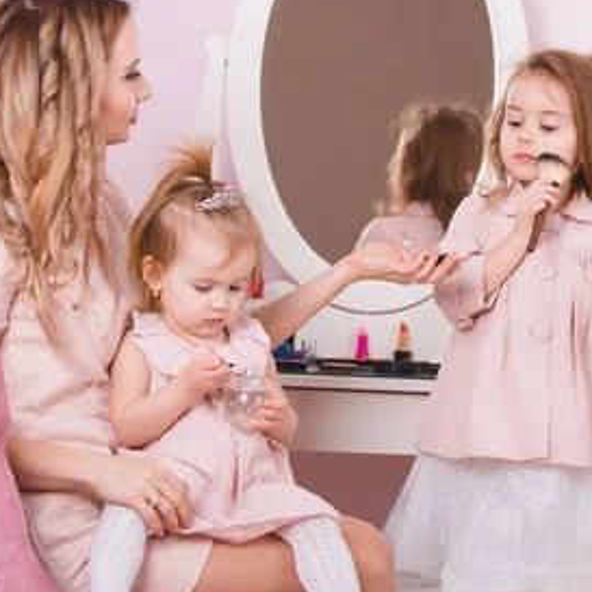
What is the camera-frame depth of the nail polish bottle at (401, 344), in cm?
335.5
